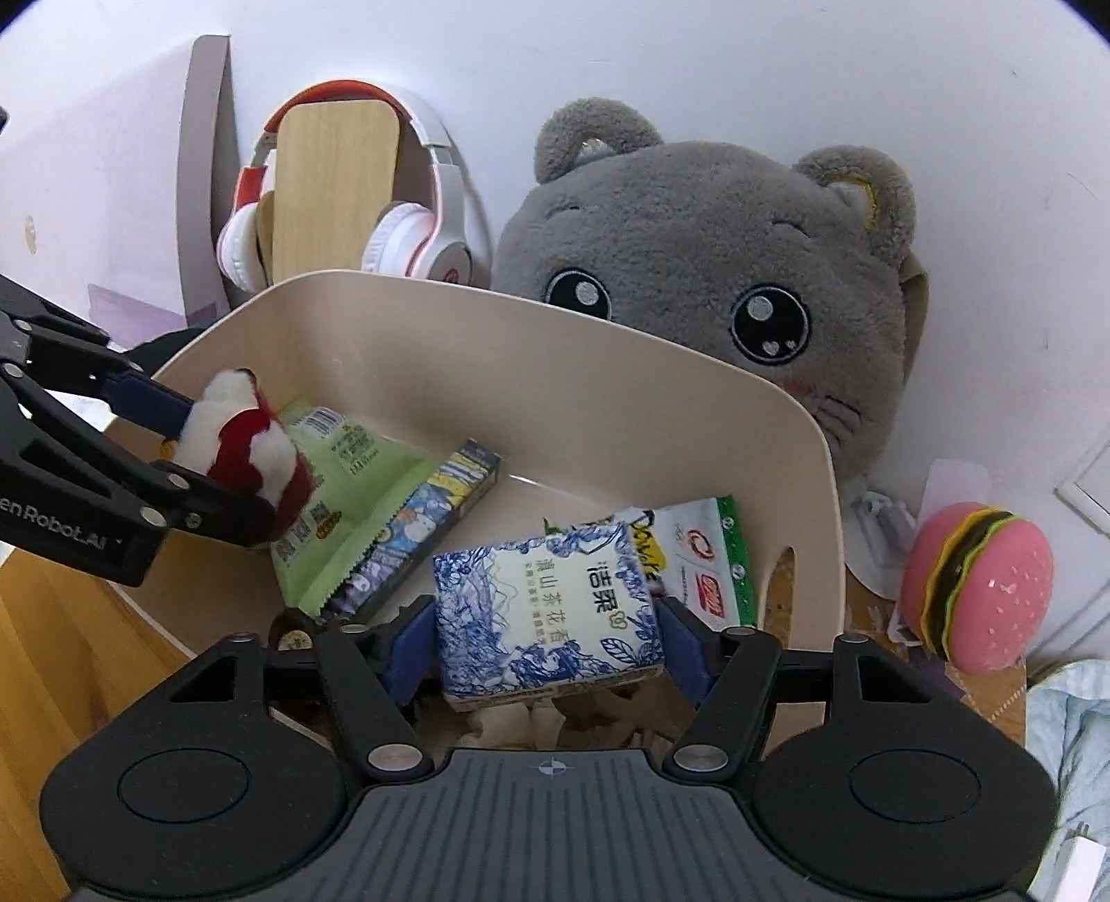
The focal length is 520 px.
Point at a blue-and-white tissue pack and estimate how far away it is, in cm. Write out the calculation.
Position in the image: (545, 615)
Edge pixels: (438, 636), (649, 596)
Apparent span = √((649 − 438)² + (636 − 596)²) = 215 px
Real span ≈ 5.1 cm
Depth = focal length × real span / apparent span = 520 × 5.1 / 215 = 12.3 cm
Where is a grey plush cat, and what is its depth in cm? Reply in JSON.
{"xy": [741, 258], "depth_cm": 22.9}
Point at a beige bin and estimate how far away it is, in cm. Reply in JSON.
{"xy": [603, 418], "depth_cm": 26.7}
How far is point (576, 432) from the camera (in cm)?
27.8
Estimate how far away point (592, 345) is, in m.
0.242
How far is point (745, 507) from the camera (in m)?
0.252
